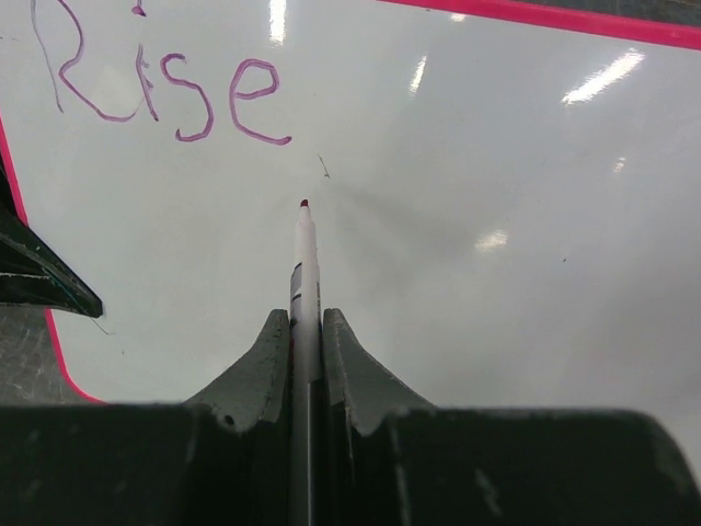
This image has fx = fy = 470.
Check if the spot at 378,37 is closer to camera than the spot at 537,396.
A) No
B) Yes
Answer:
B
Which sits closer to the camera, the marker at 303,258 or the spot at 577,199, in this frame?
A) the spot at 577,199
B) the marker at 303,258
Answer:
B
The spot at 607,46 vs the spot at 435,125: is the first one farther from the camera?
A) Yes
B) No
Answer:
B
